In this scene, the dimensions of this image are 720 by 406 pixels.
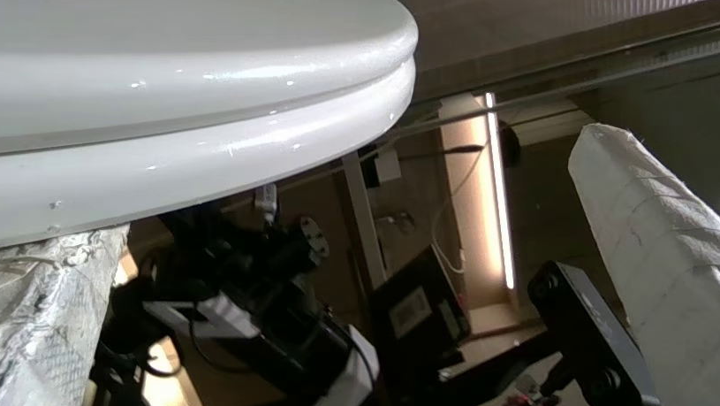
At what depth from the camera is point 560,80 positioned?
4.100 feet

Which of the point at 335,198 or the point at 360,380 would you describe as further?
the point at 335,198

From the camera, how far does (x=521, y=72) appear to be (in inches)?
48.57

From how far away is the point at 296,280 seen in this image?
0.652 metres

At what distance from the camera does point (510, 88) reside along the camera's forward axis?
122.9cm

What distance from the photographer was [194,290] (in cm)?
63.3

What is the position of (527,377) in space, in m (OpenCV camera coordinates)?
(0.097, 0.102, 0.353)

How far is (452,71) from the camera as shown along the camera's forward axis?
1.228 meters

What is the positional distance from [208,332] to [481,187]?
121.6 centimetres

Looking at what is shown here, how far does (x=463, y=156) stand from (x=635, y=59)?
0.540 meters

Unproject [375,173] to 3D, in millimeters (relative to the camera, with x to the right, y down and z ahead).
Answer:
(41, -83, 1613)

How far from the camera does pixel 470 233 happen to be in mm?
1826

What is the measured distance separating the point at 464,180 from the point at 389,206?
230 millimetres

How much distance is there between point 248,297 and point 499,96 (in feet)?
2.558

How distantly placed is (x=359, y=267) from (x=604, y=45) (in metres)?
0.775

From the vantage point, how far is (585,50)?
1257mm

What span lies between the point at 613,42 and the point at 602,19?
69 mm

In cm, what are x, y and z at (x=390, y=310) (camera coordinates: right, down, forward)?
(6.0, 22.2, 122.7)

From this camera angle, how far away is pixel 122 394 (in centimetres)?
65.9
